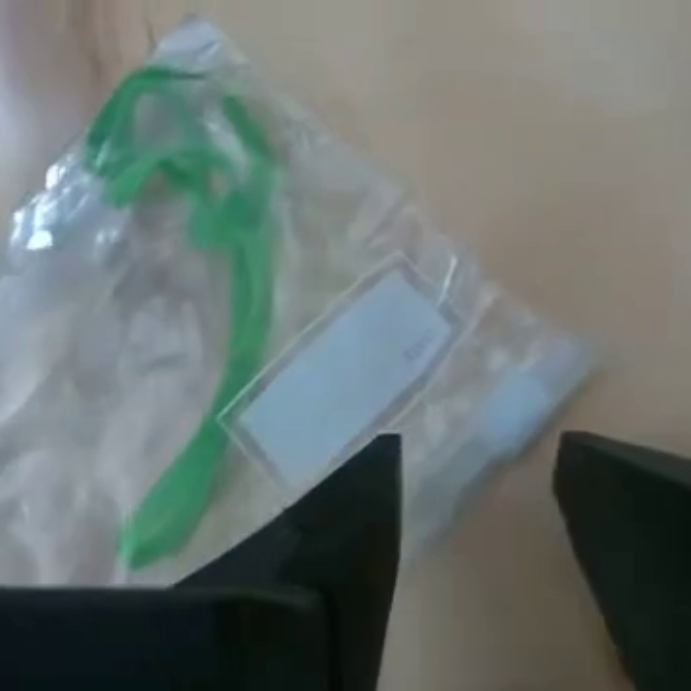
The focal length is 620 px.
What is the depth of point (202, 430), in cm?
14.2
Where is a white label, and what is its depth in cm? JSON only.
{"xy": [346, 381], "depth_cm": 13.0}
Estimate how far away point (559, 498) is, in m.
0.105
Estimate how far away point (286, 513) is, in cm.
7.5
